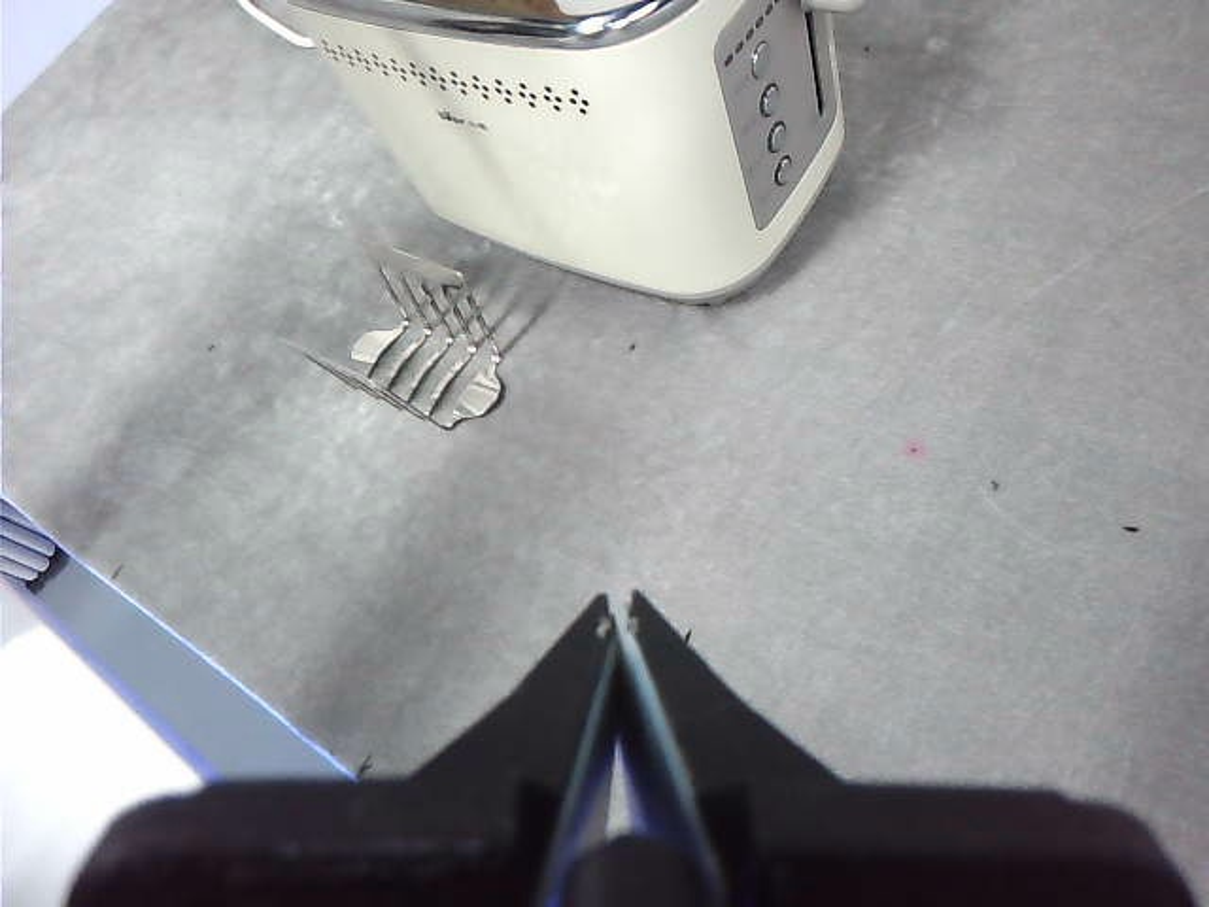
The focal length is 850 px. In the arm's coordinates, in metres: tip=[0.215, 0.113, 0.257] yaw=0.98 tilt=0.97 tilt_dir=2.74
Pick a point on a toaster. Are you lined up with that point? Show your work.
Toaster: at (648, 142)
Spot straight below the gripper: (781, 872)
Error right in the picture ≈ -0.019 m
Error up in the picture ≈ 0.257 m
Picture right, in the arm's axes = (cos(yaw), sin(yaw)) = (cos(0.98), sin(0.98)) = (0.557, 0.830)
Picture up, in the arm's axes = (-sin(yaw), cos(yaw)) = (-0.830, 0.557)
Move = error right × picture right + error up × picture up = -0.019 × (0.557, 0.830) + 0.257 × (-0.830, 0.557) = (-0.224, 0.127) m
New position = tip + move = (0.215, 0.113) + (-0.224, 0.127) = (-0.009, 0.240) m
Distance to move = √((-0.224)² + 0.127²) = 0.257 m
Lined up (within 0.02 m)? 0.257 ≥ 0.02, so no
